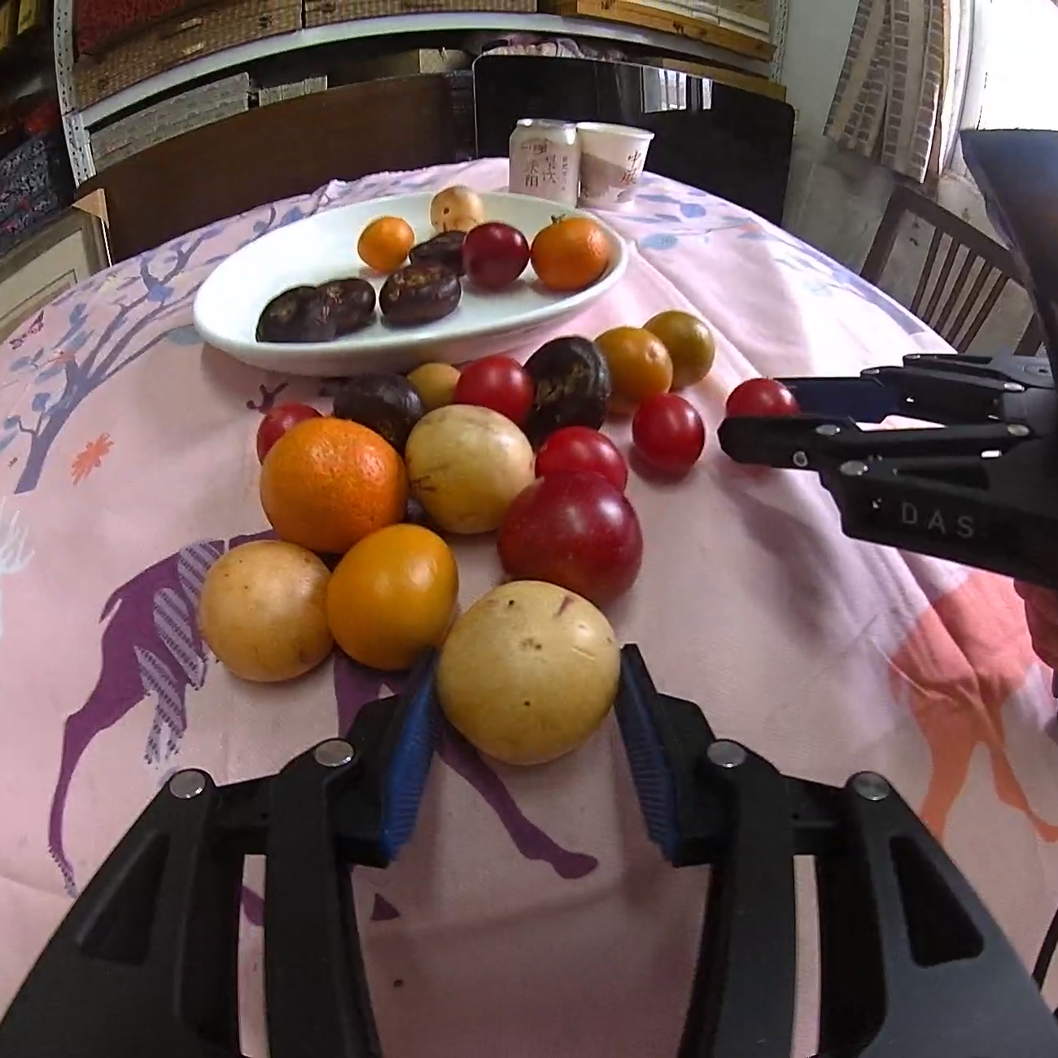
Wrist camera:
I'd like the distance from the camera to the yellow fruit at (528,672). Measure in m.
approximately 0.100 m

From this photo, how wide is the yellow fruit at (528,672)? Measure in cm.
approximately 4.0 cm

